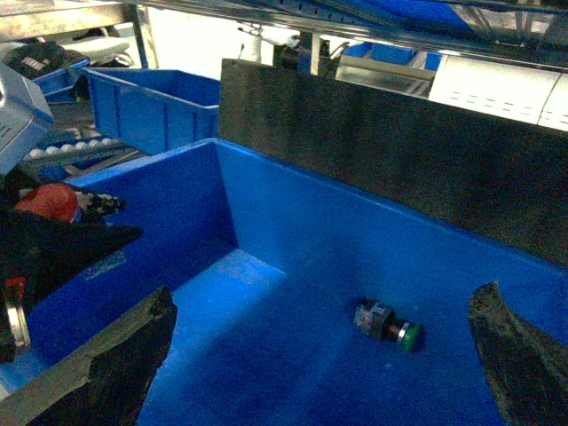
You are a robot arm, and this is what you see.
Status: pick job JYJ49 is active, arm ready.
(1) What distance is there between the spot at (53, 202) and the spot at (386, 325)? Roughly is fine.
Solution: The distance is about 37 centimeters.
(2) At what distance from the camera does the spot at (53, 202) appear? Roughly is fine.
Solution: I'd estimate 23 centimeters.
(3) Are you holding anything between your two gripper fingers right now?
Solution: No, my fingers are spread apart with nothing between them.
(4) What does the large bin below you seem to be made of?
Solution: Blue plastic, it seems
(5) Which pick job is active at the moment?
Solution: Pick job JYJ49
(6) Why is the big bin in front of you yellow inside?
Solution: The big bin isn't yellow inside; it's blue.
